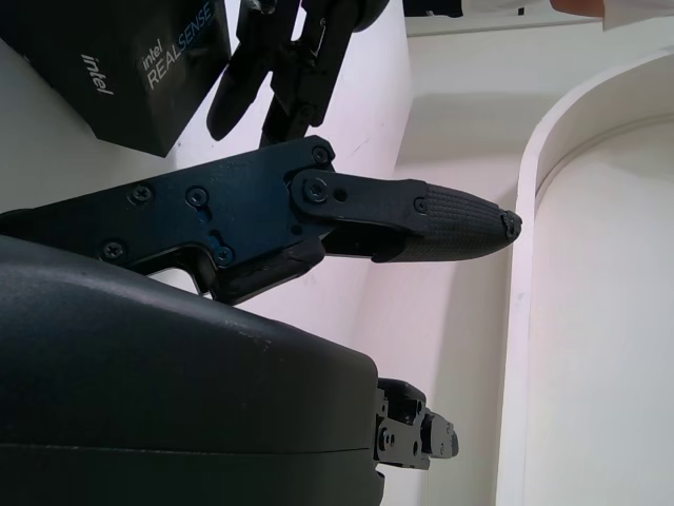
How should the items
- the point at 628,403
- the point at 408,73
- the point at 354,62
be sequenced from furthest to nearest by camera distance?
the point at 408,73
the point at 628,403
the point at 354,62

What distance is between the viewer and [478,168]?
3.958 feet

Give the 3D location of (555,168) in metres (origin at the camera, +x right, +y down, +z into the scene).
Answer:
(0.551, -0.226, 1.081)

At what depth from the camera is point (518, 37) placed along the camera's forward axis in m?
1.44

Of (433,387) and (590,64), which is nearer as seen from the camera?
(433,387)

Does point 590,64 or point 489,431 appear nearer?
point 489,431

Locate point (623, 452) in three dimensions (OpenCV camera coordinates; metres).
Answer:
(0.491, 0.350, 0.723)

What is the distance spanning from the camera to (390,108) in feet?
2.63

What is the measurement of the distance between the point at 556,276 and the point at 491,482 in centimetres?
46.1

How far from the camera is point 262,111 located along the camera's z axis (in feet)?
1.28

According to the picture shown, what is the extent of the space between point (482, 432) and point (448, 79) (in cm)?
113.8

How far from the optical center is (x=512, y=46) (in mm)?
1427

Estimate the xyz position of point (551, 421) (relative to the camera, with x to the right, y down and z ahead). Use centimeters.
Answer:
(39.4, 32.0, 78.7)

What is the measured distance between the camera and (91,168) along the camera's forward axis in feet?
0.75

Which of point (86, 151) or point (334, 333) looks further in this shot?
point (334, 333)

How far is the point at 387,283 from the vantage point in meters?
1.12

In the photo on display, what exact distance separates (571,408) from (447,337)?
30.1 cm

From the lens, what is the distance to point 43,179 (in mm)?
206

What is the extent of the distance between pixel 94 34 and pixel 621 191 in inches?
44.67

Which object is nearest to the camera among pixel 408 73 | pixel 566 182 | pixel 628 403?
pixel 628 403

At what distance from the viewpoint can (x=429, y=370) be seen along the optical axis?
975 mm

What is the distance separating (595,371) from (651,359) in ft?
0.33

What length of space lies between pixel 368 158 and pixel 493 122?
74.3 centimetres
